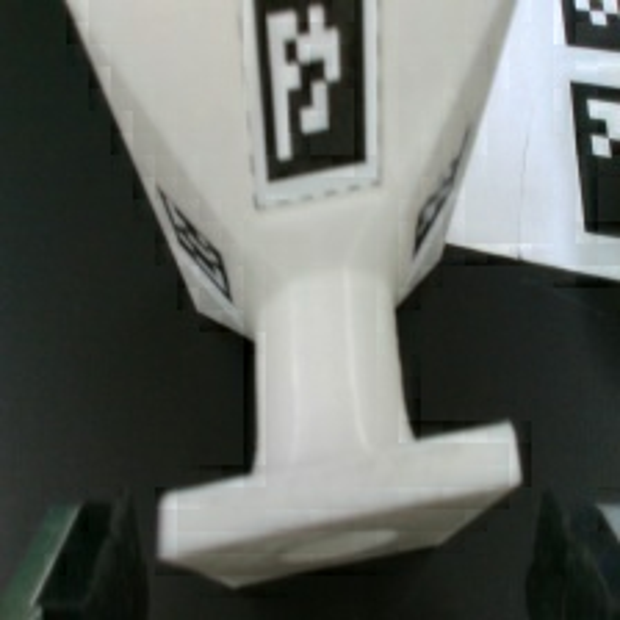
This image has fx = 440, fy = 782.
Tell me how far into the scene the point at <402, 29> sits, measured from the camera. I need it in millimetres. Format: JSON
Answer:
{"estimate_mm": 77}
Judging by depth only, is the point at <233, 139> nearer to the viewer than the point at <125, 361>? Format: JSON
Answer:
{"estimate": true}
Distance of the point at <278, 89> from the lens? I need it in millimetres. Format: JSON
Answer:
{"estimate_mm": 80}
